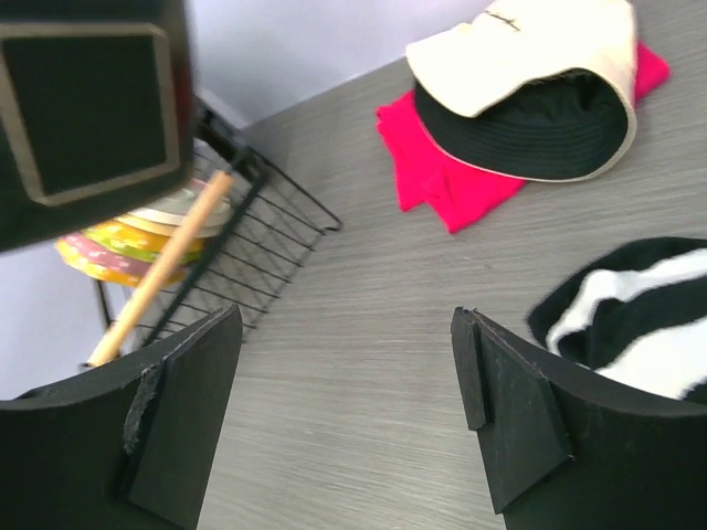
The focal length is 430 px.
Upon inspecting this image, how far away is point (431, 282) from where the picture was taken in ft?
1.535

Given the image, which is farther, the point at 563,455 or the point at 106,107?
the point at 106,107

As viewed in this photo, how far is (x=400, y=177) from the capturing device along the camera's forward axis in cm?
53.2

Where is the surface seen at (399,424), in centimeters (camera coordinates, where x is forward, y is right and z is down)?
(43.3, 4.4, 16.1)

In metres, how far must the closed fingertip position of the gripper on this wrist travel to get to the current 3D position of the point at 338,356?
0.372

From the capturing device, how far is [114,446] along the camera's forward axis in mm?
73

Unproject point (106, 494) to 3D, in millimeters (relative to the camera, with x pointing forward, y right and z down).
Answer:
(72, -42, 39)

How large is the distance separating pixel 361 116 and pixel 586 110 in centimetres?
32.6

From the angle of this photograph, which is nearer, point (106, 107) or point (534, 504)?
point (534, 504)

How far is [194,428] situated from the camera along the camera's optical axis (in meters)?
0.108

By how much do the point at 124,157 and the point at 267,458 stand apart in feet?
1.255

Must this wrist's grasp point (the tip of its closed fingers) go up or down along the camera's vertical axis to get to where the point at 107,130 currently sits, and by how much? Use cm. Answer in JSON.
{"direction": "up", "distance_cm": 10.9}

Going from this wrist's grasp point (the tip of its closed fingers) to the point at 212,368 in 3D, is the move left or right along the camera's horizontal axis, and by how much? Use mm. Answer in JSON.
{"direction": "left", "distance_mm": 37}

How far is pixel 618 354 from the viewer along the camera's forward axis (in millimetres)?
271

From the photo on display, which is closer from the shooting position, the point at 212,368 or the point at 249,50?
the point at 212,368

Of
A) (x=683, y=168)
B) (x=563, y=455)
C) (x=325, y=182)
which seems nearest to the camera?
(x=563, y=455)

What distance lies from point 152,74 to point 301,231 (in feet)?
1.137

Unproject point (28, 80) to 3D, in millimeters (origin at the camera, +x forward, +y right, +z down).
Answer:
(244, -186, -105)

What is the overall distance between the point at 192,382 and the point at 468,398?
0.085m

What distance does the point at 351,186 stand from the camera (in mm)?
598

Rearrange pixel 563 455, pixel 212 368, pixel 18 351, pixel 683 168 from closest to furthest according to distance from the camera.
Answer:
pixel 563 455
pixel 212 368
pixel 683 168
pixel 18 351

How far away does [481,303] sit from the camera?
0.425 meters

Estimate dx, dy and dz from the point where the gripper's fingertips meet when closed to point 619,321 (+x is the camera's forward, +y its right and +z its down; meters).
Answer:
(0.141, 0.182, 0.021)

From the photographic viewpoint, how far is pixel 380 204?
1.815ft

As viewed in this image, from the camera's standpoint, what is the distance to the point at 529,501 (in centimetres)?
9.1

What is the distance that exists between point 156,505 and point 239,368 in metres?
0.545
